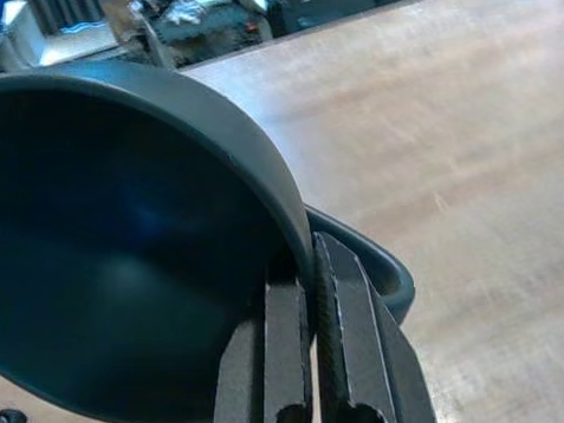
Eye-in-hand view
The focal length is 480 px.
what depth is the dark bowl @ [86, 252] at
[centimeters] 12.6 cm
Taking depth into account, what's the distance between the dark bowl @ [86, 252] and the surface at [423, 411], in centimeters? 9.6 cm
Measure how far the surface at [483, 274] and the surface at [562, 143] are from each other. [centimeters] 13.0 cm
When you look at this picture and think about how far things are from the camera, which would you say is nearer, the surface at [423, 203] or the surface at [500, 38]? The surface at [423, 203]
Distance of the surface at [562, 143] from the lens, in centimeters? 30.2 cm
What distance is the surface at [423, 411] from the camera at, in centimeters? 6.2 cm
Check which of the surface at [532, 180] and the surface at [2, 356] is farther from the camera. The surface at [532, 180]
